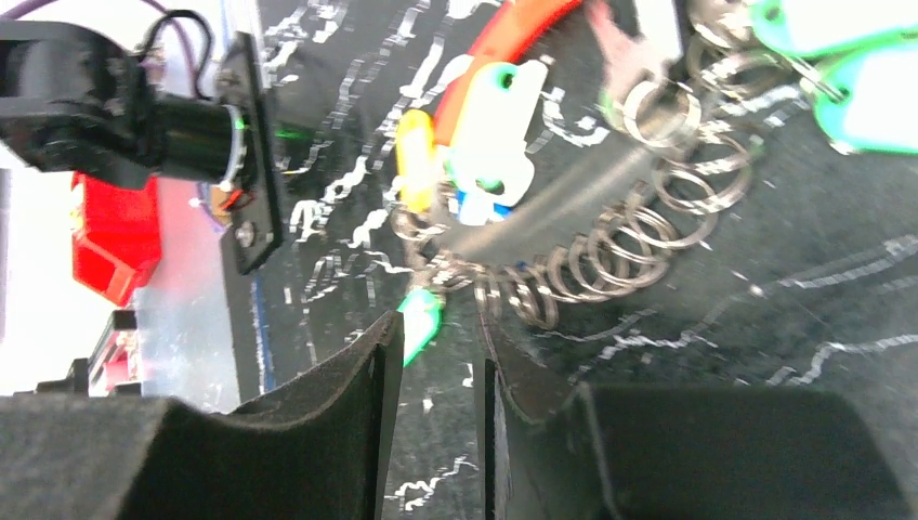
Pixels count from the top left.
A puck slides from the green key near (865, 121) horizontally toward the left border of the image. Will it go over the image's central vertical line?
yes

If the green key near (865, 121) and the yellow key near (416, 154) traded places, would the green key near (865, 121) end up to the left or right of the yellow key near (416, 154)?
left

